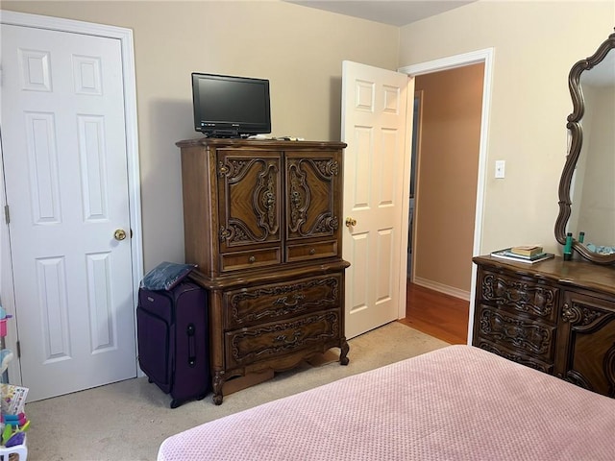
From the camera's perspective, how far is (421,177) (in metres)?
4.95

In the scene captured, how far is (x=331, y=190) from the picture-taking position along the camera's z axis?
9.66 feet

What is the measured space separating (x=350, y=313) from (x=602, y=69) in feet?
7.32

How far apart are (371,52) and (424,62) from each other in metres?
0.42

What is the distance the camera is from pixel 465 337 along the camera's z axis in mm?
3613

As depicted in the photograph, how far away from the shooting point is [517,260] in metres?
2.50

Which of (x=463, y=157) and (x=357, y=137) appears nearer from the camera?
(x=357, y=137)

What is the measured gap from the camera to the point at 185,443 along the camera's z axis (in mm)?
1207

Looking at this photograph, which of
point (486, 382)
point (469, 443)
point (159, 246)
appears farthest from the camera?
point (159, 246)

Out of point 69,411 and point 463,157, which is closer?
point 69,411

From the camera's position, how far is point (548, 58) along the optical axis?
270cm

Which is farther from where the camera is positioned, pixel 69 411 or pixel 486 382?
pixel 69 411

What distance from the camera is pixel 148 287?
2602 mm

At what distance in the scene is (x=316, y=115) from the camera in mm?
3385

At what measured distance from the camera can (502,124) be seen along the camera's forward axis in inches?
118

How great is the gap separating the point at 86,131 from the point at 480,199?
2553mm

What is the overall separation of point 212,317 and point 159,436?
65 cm

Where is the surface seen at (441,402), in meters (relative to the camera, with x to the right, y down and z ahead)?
(0.40, 0.52, 1.37)

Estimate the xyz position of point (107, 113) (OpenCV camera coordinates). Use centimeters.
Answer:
(-116, -67, 262)

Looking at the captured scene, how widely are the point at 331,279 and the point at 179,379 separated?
3.58 feet

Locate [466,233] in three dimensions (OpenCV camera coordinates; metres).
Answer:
(1.58, 0.03, 4.51)

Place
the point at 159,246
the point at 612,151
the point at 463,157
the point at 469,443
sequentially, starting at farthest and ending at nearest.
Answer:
the point at 463,157 > the point at 159,246 > the point at 612,151 > the point at 469,443

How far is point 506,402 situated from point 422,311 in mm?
2896
